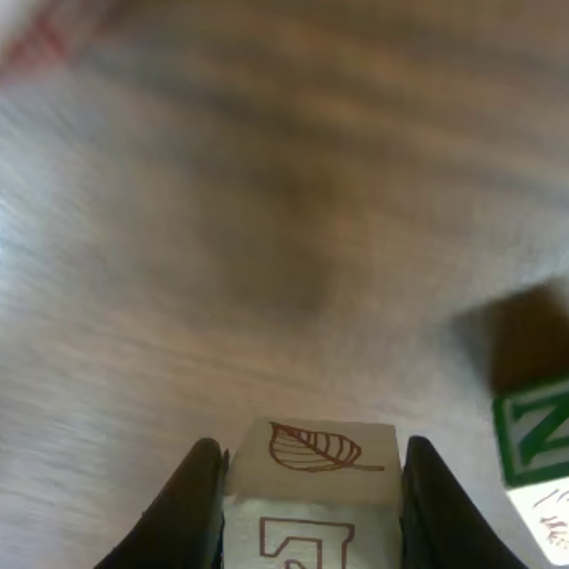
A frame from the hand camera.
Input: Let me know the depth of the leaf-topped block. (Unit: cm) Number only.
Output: 7.9
